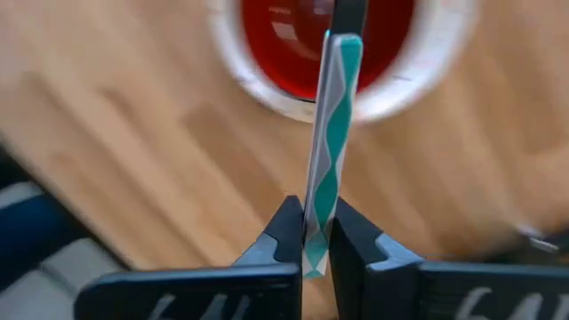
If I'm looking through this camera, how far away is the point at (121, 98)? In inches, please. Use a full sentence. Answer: The depth of the point at (121, 98) is 11.1 inches.
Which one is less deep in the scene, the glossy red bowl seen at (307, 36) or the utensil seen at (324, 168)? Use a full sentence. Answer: The nearer to the camera, of the glossy red bowl seen at (307, 36) and the utensil seen at (324, 168), is the utensil.
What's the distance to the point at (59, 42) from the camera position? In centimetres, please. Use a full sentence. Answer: The camera is separated from the point at (59, 42) by 26.8 centimetres.
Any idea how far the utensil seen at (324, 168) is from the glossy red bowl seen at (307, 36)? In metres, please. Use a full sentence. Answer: The actual distance between the utensil seen at (324, 168) and the glossy red bowl seen at (307, 36) is close to 0.173 metres.
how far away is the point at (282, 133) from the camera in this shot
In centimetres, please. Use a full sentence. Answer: The point at (282, 133) lies at roughly 28.1 centimetres from the camera.
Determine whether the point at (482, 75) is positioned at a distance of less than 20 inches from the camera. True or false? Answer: true
